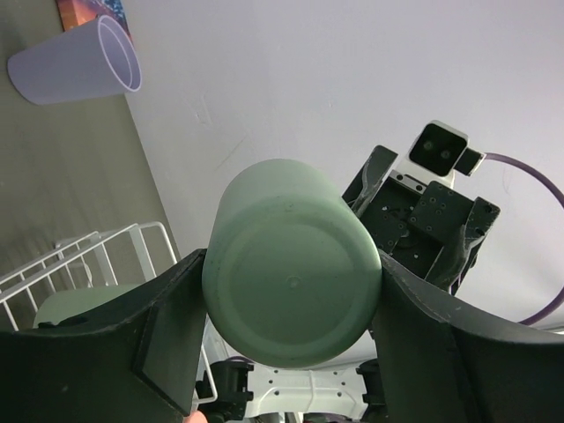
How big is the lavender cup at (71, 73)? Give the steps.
Physical span ~ 14.5 cm
Opposite edges: (22, 95), (133, 47)
Apparent span = sqrt((133 - 22)**2 + (95 - 47)**2) = 121 px
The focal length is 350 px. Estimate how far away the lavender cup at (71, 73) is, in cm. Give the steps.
Depth = focal length * physical span / apparent span = 350 * 14.5 / 121 = 41.9 cm
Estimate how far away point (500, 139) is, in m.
0.722
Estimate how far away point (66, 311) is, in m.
0.333
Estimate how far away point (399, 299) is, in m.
0.097
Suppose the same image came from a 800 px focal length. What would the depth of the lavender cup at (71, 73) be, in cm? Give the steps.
Depth = focal length * physical span / apparent span = 800 * 14.5 / 121 = 95.9 cm
